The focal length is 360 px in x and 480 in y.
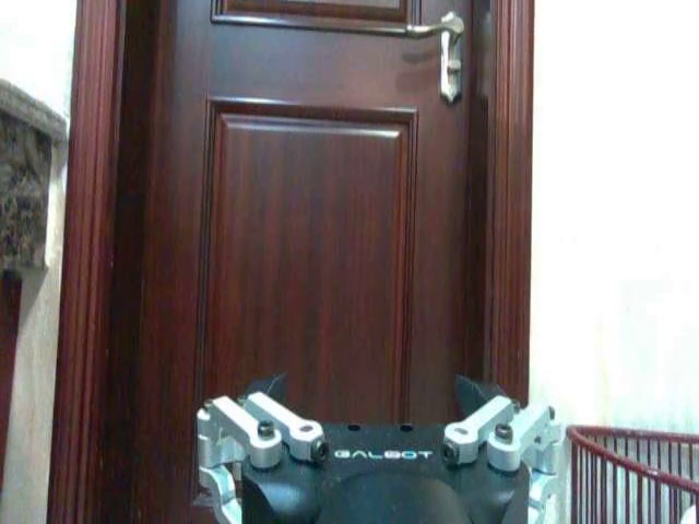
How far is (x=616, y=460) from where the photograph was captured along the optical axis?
510mm

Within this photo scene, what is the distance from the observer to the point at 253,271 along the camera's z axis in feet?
2.388

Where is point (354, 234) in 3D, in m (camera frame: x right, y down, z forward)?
(-0.003, -0.049, 0.738)

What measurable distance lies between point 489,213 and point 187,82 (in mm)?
639

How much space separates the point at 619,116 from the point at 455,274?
370mm

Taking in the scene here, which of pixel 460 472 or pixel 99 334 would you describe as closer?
pixel 460 472

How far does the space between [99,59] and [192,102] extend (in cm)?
16.1

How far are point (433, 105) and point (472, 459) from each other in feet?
2.328

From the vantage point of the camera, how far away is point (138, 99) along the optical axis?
68.1 centimetres

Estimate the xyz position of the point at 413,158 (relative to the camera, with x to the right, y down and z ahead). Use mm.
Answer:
(121, -168, 747)

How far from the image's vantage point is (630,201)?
65.3 centimetres

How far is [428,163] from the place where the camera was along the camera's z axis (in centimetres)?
74.7

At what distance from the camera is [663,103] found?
0.665 meters

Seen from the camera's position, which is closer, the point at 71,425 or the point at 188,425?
the point at 71,425

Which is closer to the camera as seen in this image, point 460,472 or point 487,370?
point 460,472

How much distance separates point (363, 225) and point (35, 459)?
65.7 centimetres

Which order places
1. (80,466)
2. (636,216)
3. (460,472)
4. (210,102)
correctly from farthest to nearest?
(210,102), (636,216), (80,466), (460,472)

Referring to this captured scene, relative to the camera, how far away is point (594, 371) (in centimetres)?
63.4

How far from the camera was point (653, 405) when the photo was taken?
0.633m

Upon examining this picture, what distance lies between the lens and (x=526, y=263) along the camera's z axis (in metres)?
0.622

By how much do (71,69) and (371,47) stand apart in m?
0.558

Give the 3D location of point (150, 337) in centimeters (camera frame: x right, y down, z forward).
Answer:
(-41.3, 10.9, 70.8)

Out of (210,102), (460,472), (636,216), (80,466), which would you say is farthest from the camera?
(210,102)
